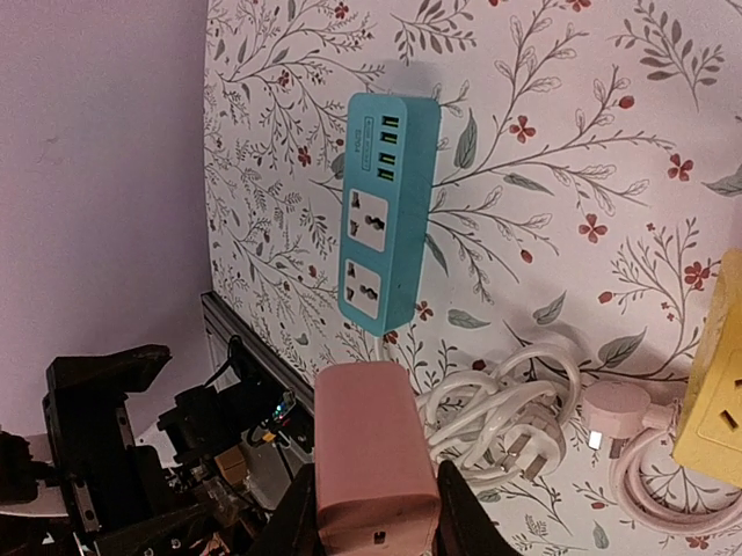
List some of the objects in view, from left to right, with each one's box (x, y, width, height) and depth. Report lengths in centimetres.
blue power strip: [339, 94, 102, 242], 21.9 cm
pink power cable: [583, 381, 159, 155], 15.2 cm

